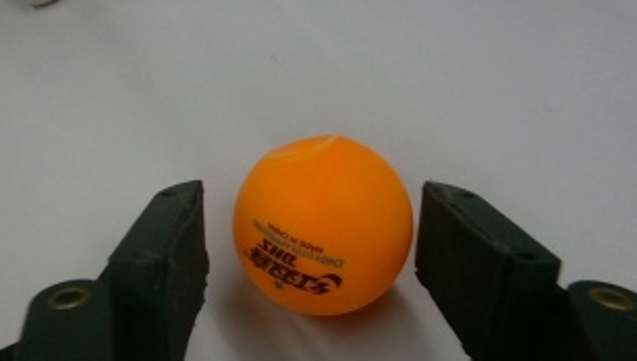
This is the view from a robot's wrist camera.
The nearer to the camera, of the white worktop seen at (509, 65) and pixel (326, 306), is pixel (326, 306).
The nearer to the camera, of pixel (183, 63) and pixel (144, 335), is pixel (144, 335).
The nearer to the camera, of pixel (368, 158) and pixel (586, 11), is pixel (368, 158).
